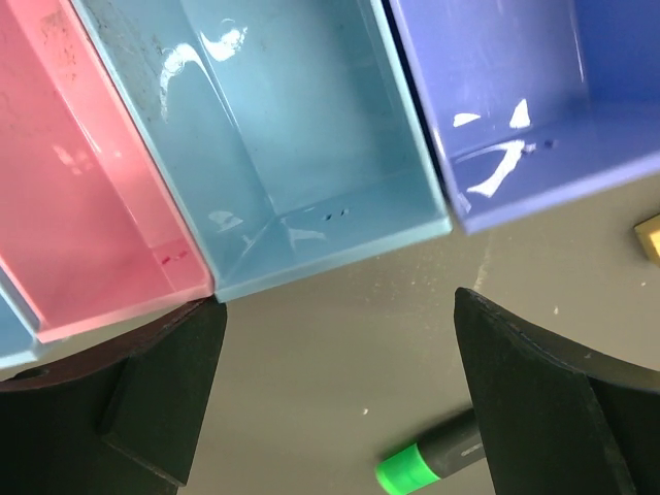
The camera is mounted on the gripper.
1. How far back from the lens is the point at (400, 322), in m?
About 0.213 m.
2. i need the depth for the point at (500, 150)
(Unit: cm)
That's 16.1 cm.
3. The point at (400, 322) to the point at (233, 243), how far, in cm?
~10.6 cm
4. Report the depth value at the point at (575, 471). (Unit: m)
It's about 0.073 m away.
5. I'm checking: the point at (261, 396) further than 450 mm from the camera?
No
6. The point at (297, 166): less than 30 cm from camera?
Yes
